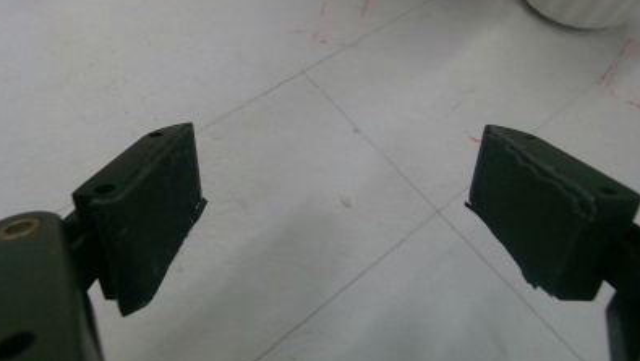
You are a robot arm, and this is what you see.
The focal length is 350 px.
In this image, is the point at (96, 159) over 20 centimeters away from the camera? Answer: no
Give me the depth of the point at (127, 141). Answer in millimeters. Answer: Close to 155 millimeters.
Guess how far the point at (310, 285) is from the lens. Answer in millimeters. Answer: 130 millimeters from the camera.
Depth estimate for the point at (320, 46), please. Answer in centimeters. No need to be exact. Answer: 18 centimeters from the camera.
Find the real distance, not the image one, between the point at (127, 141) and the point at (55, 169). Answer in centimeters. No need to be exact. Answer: Around 3 centimeters, point to point.
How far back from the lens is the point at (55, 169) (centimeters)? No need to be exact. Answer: Its depth is about 15 centimeters.
